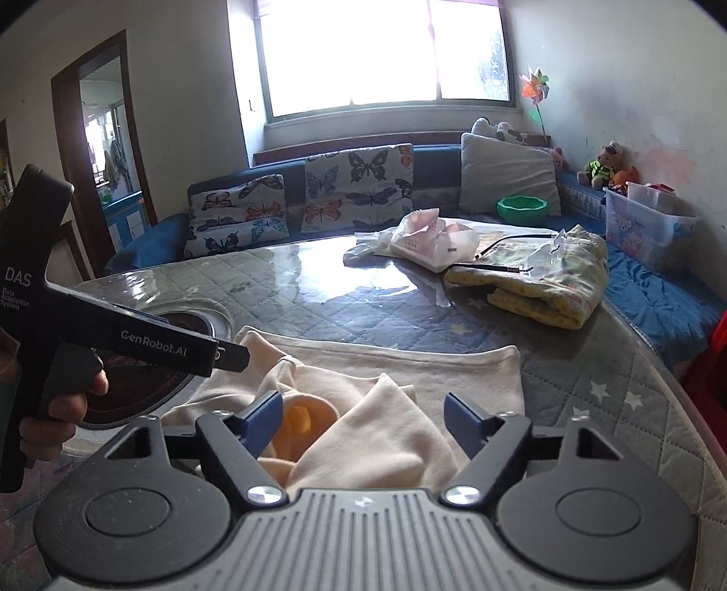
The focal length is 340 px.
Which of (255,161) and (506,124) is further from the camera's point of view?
(255,161)

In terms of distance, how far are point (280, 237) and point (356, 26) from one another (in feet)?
6.53

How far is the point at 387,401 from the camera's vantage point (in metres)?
0.23

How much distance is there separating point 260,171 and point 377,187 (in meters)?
0.70

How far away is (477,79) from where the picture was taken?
7.261ft

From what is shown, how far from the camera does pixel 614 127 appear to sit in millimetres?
1238

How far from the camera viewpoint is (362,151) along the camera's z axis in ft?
5.59

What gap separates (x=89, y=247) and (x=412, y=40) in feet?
10.39

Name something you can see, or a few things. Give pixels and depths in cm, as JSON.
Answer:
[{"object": "cream garment", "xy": [386, 436], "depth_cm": 19.8}]

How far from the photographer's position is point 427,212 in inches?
18.15

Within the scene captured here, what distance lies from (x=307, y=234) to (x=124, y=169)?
3.37 meters

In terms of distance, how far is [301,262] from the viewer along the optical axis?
1.816ft

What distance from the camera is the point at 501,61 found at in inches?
82.96

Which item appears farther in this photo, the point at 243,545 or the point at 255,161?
the point at 255,161

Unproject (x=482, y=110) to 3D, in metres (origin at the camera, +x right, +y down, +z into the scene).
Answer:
(0.961, -1.648, 2.234)

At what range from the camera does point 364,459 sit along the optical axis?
0.565 ft

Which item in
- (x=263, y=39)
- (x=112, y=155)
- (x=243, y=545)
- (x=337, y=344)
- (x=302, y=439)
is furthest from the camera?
(x=112, y=155)

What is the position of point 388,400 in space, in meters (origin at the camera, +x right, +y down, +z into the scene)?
(0.017, 0.059, 0.229)
